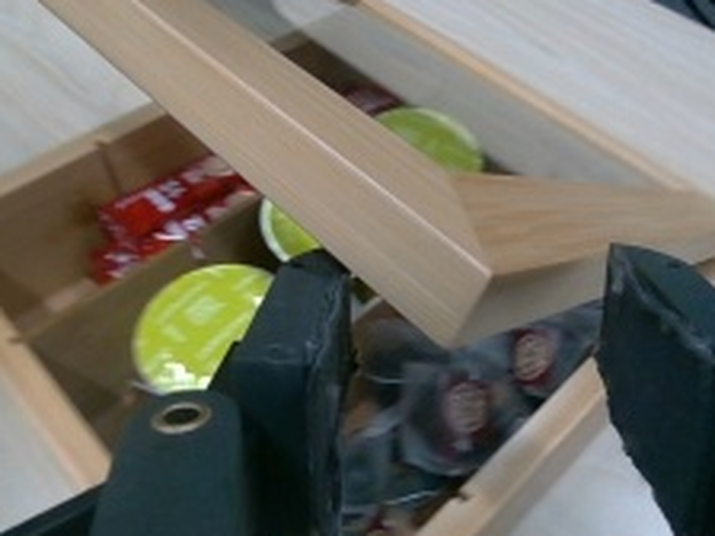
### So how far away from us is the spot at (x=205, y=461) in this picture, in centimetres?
6.1 centimetres

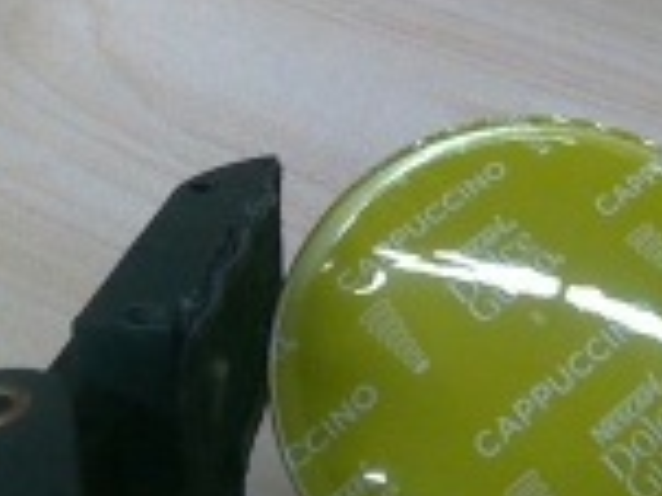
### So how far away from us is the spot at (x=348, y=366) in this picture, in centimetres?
8.1 centimetres

